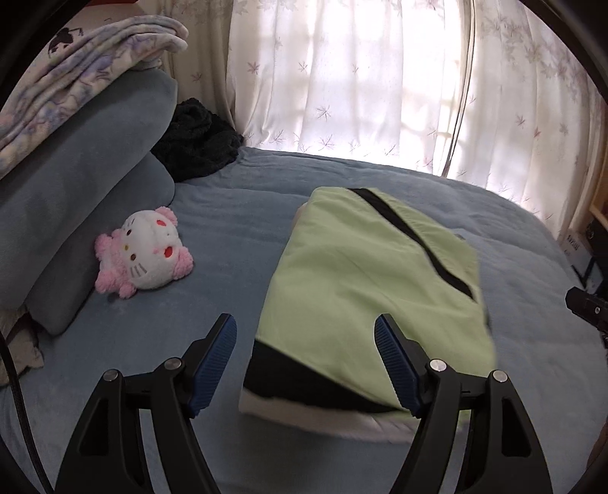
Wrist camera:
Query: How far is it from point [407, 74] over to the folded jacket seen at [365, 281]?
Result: Around 864 millimeters.
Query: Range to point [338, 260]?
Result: Around 223 millimeters.
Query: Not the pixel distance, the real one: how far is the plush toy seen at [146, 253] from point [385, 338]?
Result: Around 403 millimeters.
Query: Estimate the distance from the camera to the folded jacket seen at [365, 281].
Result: Around 212 millimeters.
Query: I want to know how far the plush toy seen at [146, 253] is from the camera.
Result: Around 347 millimeters.
